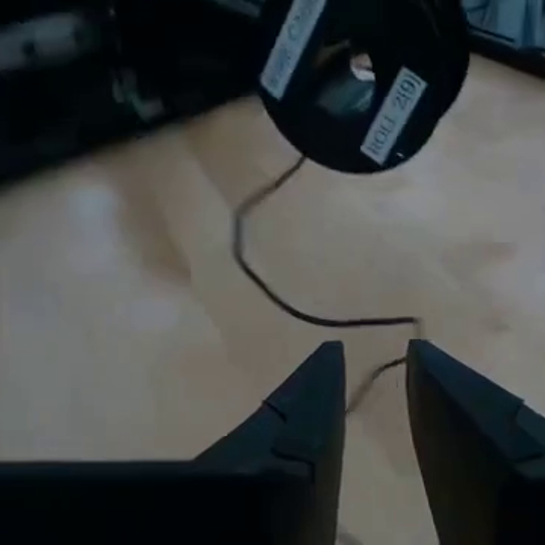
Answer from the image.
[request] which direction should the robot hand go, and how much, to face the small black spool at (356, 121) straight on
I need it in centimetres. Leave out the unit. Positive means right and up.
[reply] (-0.2, 4.6)
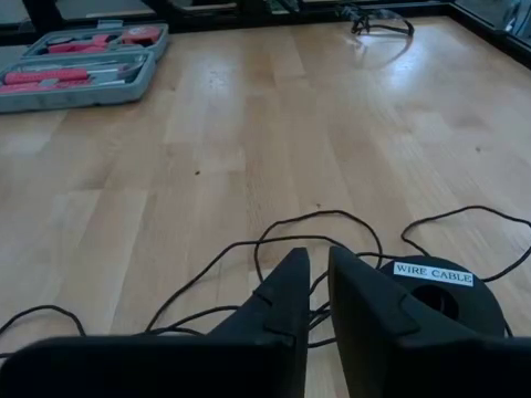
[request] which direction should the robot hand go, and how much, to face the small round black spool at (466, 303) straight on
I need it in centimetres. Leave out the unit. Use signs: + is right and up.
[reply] (7.7, -5.1)
